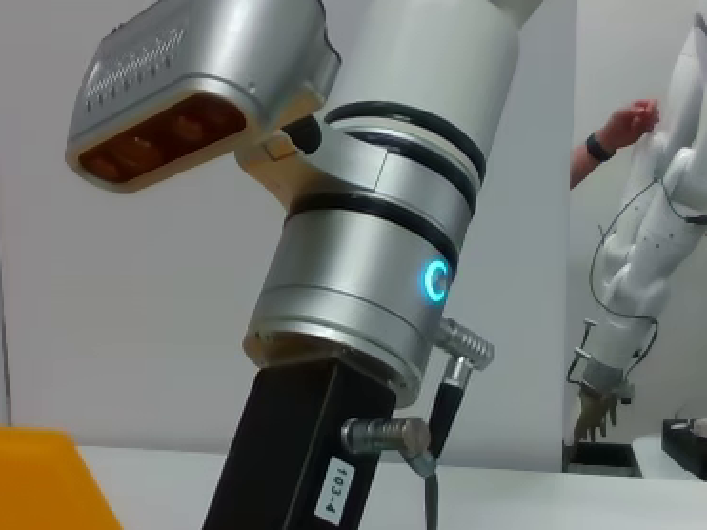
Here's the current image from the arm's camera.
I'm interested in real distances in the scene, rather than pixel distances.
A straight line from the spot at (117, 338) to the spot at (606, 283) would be 1.32 metres long.
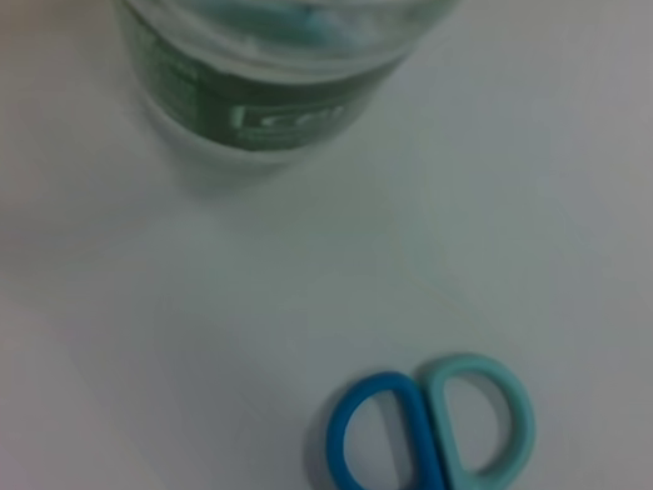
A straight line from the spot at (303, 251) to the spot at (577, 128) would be 0.08 metres long.
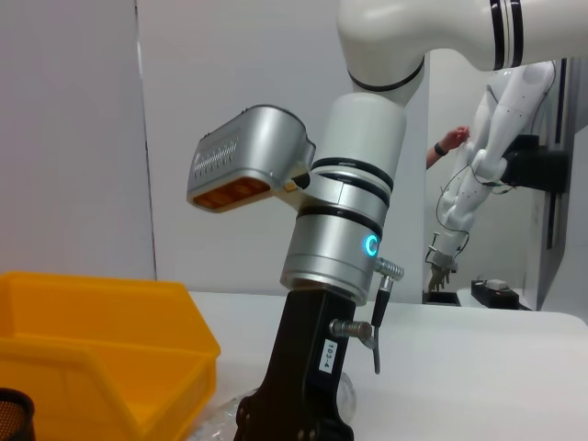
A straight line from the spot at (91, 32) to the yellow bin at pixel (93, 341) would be 0.37 metres long.
